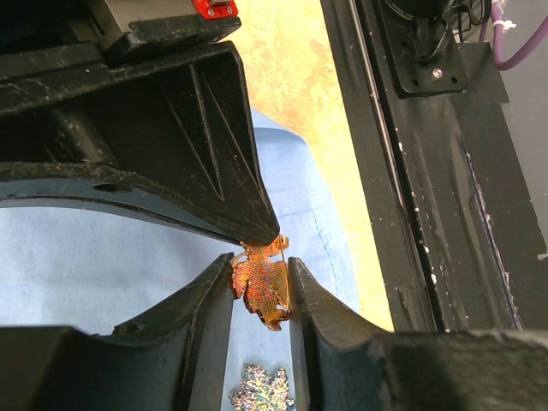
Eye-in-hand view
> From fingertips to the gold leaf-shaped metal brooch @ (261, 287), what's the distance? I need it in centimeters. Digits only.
1.5
